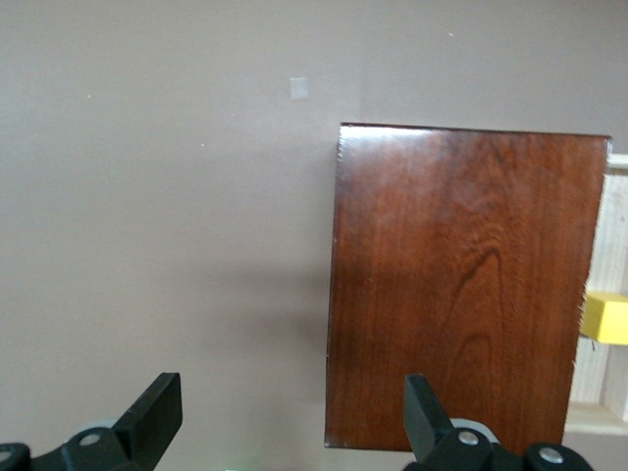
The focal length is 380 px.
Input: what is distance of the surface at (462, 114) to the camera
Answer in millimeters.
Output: 553
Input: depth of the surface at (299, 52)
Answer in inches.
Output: 21.4
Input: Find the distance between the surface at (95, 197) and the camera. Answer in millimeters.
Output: 585
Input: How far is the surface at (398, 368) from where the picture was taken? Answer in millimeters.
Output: 392
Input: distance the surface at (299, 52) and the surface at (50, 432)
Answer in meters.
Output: 0.750
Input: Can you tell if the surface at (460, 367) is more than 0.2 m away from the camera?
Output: yes
